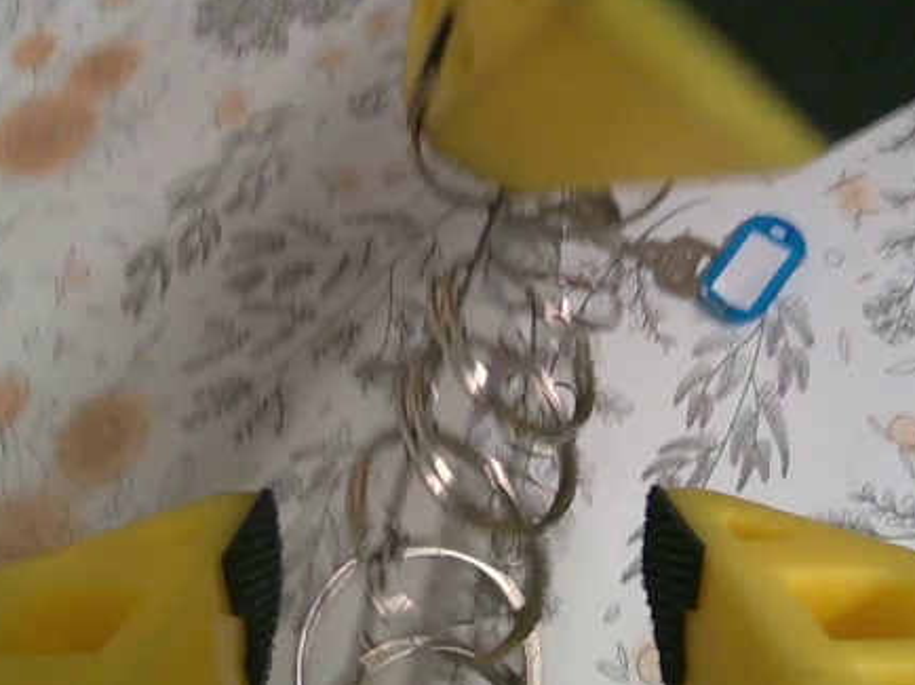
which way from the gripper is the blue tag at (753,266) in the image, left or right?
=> right
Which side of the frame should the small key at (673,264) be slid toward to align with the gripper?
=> left
